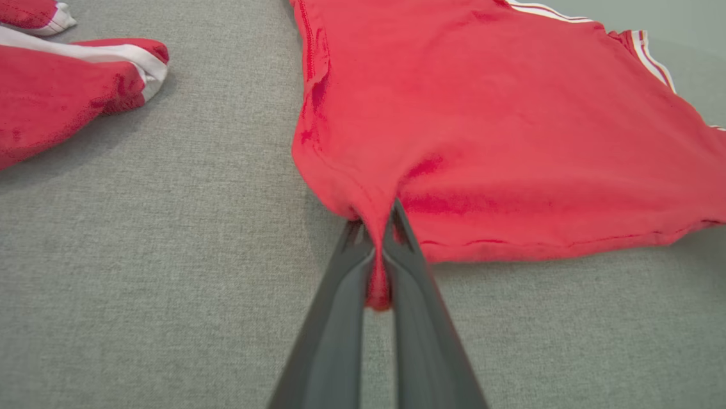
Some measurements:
The spot at pixel (x=600, y=354) sits 18.8 cm from the camera.
The estimated distance from the spot at pixel (x=291, y=192) to the spot at pixel (x=600, y=354) is 21.3 cm.
Of the spot at pixel (x=253, y=115) and the spot at pixel (x=225, y=22), the camera is farther from the spot at pixel (x=225, y=22).
The distance between the lens and the spot at pixel (x=486, y=178) is 20.1 cm.
The z-distance from the camera to the spot at pixel (x=291, y=192) is 19.2 cm.
The distance of the spot at pixel (x=253, y=115) from the spot at pixel (x=225, y=22) is about 10.9 cm.
Measured from the camera, the spot at pixel (x=687, y=329) is 20.4 cm away.
The spot at pixel (x=134, y=350) sits 15.0 cm from the camera.
